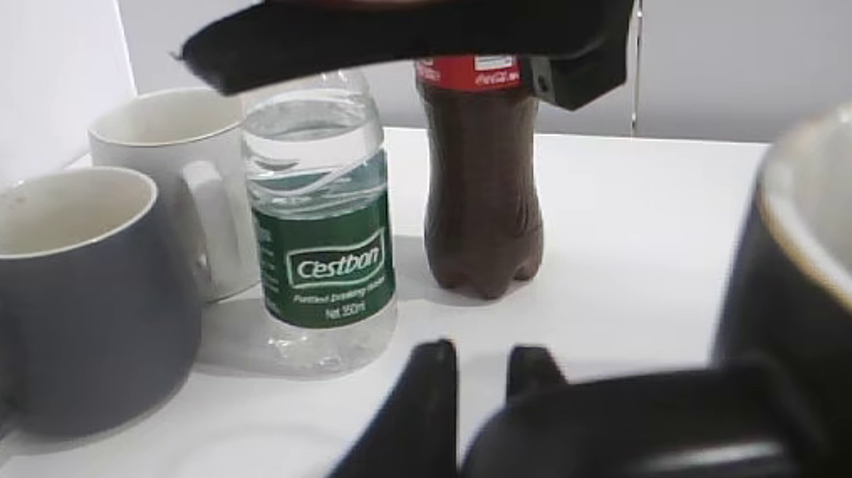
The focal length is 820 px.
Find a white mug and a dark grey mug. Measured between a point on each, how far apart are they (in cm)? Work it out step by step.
White mug: at (176, 168), depth ≈ 38.6 cm
Dark grey mug: at (69, 301), depth ≈ 30.9 cm
Difference in the image plane ≈ 5.2 cm
Depth difference = 38.6 − 30.9 = 7.7 cm
Total distance = √(difference in the image plane² + depth difference²) = √(5.2² + 7.7²) = 9.3 cm
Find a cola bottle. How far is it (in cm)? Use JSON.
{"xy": [480, 175], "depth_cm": 39.4}
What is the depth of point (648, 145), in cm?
58.4
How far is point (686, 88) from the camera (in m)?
0.613
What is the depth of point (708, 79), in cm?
60.7
